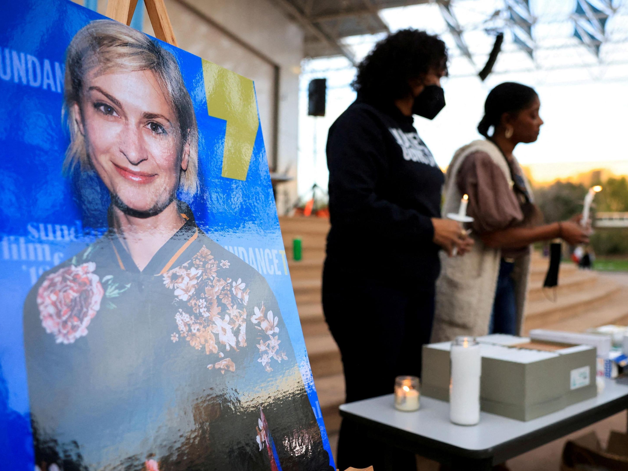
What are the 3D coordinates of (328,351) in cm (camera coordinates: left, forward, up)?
(-8, 285, -63)

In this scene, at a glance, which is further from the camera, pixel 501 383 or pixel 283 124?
pixel 283 124

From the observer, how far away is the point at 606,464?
144 centimetres

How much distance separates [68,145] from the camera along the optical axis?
1.98 feet

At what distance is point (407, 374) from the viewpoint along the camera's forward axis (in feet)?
4.26

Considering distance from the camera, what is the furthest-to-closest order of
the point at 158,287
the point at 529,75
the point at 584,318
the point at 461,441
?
the point at 529,75 → the point at 584,318 → the point at 461,441 → the point at 158,287

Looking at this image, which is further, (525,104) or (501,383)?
(525,104)

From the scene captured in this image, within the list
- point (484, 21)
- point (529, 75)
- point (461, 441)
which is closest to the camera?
point (461, 441)

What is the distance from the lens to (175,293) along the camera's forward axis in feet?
2.16

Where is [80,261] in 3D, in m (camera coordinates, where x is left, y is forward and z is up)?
(0.25, 0.58, -0.03)

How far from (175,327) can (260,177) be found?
30cm

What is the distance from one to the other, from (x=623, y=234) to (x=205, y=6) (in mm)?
23981

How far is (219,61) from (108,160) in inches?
312

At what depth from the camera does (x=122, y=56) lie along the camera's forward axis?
27.3 inches

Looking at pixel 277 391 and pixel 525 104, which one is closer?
pixel 277 391

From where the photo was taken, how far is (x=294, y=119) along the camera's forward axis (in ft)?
33.7

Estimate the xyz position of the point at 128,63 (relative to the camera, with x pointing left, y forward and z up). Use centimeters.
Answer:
(24, 69, 22)

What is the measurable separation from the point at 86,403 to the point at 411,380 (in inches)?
25.3

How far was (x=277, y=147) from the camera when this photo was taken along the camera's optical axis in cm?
991

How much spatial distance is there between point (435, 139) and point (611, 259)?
1627 cm

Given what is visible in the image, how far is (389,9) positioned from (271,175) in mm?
4392

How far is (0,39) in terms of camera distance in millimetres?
572

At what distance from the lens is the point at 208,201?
755 mm
